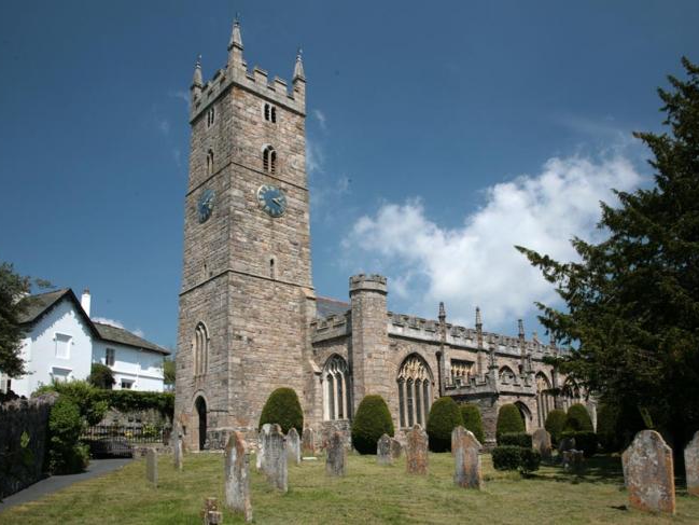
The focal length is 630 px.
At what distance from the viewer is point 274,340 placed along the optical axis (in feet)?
94.8

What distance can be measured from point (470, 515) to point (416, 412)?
19.8 m

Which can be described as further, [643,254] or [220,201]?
[220,201]

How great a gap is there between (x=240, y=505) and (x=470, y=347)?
24.1 metres

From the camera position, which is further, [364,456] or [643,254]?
[364,456]

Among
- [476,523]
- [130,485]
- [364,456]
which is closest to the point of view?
[476,523]

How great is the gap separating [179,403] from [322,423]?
22.5ft

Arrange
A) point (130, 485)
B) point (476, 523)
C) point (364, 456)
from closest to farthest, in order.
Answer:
1. point (476, 523)
2. point (130, 485)
3. point (364, 456)

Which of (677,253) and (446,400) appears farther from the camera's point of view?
(446,400)

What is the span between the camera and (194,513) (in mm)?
10011

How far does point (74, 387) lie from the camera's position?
29.6m

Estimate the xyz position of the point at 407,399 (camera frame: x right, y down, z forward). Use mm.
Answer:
(2709, 6370, 29500)

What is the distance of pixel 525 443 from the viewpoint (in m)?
22.5

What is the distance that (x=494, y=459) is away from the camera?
17098mm

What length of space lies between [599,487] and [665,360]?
3.10 meters

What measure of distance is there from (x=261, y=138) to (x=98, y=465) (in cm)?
1694

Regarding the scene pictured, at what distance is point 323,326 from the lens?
29.6 metres

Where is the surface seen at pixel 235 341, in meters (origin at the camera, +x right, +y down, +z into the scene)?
(-4.89, 3.36, 27.26)

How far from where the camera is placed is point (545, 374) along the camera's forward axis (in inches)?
1485

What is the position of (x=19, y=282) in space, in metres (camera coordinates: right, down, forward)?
(-13.51, 0.84, 26.28)

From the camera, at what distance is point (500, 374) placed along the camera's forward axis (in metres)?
30.8

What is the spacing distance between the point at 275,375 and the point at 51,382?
52.4 ft

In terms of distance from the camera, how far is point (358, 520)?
9.53 metres
